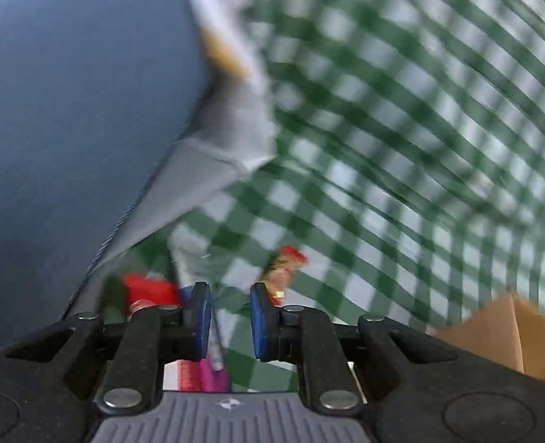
<question>Depth to the red packet located at (x=148, y=290), please. Answer in cm.</question>
<answer>25.9cm</answer>
<question>If I'm looking through this camera, how far away is the red-and-gold snack located at (x=284, y=267)? Answer in cm.</question>
<answer>34.3cm</answer>
<question>The point at (x=286, y=49) is how far from the camera? Answer in cm.</question>
<answer>39.3cm</answer>
<question>Camera distance of the blue cushion located at (x=19, y=119)? Answer in cm.</question>
<answer>12.3cm</answer>
<question>Report the depth value at the point at (x=268, y=225). Answer in cm.</question>
<answer>36.7cm</answer>
<question>Please tell me the depth of the point at (x=485, y=108) as seen from the camera. Answer in cm.</question>
<answer>43.5cm</answer>
